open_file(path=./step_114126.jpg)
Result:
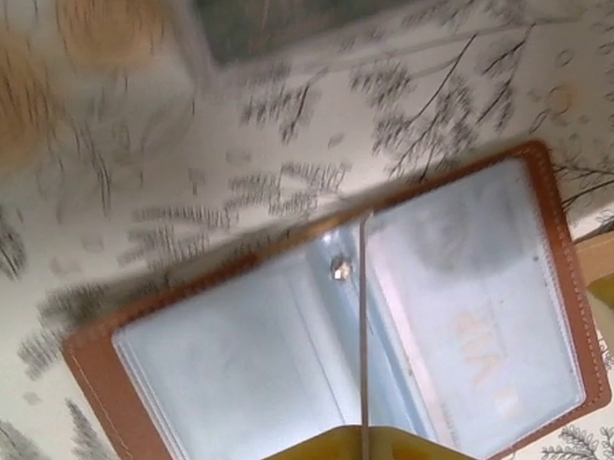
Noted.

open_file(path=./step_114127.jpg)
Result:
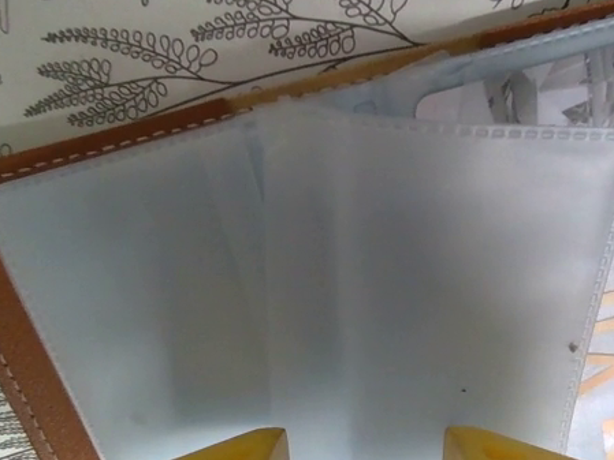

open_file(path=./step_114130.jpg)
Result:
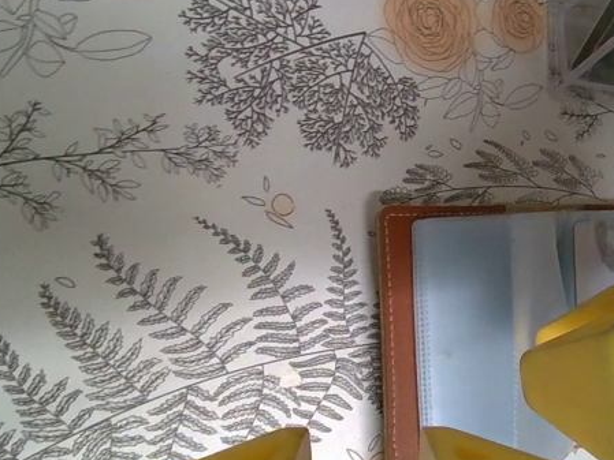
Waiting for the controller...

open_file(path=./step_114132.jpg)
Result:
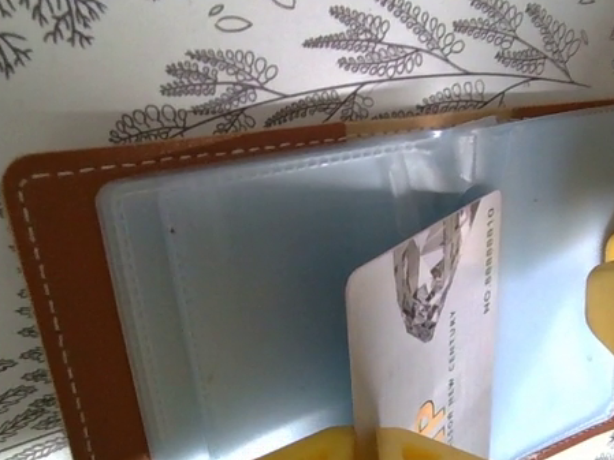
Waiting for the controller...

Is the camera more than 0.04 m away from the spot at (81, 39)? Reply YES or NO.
YES
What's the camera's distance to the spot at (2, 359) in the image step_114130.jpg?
Roughly 0.152 m from the viewpoint.
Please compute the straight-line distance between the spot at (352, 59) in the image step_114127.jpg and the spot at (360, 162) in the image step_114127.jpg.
roughly 0.018 m
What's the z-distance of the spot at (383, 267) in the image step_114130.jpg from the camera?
Roughly 0.183 m.
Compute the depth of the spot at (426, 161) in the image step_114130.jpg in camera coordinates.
0.196 m, roughly.
